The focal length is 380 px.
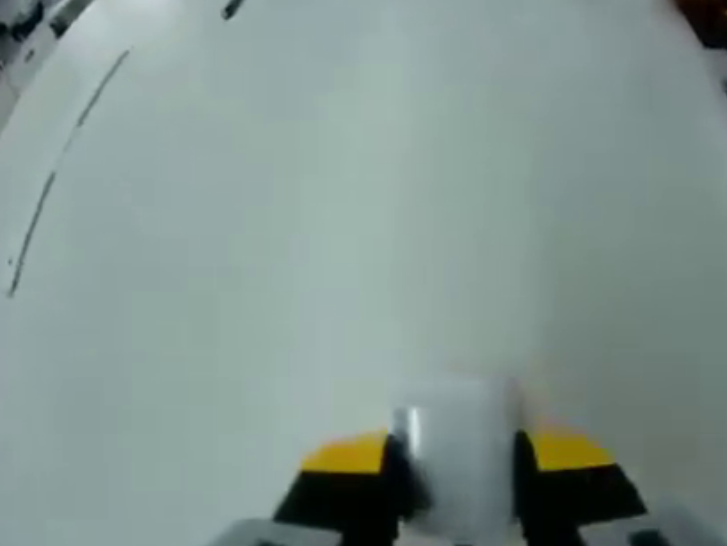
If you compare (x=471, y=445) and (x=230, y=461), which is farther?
(x=230, y=461)

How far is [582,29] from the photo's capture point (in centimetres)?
17.6

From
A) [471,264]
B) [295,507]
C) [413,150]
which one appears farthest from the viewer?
[413,150]

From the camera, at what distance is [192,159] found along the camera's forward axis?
209 millimetres

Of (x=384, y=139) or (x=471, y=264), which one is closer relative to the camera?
(x=471, y=264)

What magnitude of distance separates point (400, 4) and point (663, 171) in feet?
0.686

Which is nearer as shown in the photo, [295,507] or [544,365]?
[295,507]

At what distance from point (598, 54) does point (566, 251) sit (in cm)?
14.3

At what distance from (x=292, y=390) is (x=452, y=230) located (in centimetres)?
9.4

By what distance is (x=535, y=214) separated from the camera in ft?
0.475

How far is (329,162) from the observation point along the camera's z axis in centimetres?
17.9

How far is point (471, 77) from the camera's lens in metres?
0.178

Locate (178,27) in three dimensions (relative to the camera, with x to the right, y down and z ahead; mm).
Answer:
(-218, -252, 303)

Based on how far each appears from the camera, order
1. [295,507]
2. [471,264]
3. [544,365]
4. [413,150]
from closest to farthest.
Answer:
[295,507], [544,365], [471,264], [413,150]

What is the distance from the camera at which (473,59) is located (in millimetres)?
183

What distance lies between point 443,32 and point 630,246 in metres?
0.171

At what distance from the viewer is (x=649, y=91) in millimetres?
150

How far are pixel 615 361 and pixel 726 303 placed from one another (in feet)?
0.221

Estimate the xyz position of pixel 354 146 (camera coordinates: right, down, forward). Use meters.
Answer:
(-0.006, -0.062, 0.179)

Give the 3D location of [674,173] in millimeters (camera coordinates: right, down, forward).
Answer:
(151, -50, 132)

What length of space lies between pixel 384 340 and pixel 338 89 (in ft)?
0.468

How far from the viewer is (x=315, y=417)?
0.141m

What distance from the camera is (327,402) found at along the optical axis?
0.466 ft
